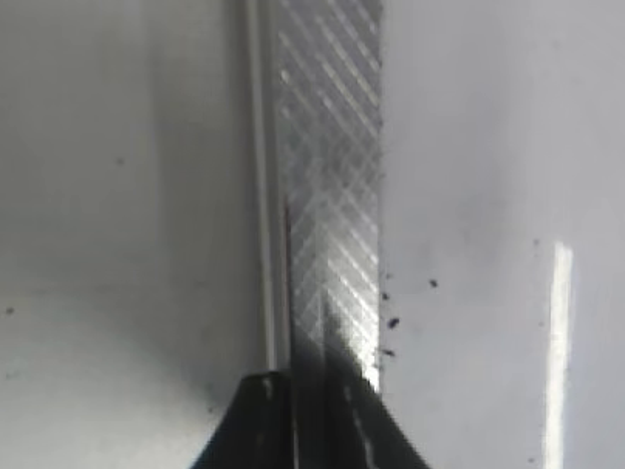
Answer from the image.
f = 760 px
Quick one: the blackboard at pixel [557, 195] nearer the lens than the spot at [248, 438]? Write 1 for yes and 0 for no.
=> 0
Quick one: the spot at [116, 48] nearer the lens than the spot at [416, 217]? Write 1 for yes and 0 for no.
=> 1
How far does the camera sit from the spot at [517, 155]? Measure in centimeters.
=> Approx. 12.6 centimeters.
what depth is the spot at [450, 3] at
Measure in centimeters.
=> Approx. 11.5 centimeters.
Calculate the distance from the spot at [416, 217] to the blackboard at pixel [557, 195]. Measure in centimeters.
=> Approx. 2.6 centimeters.
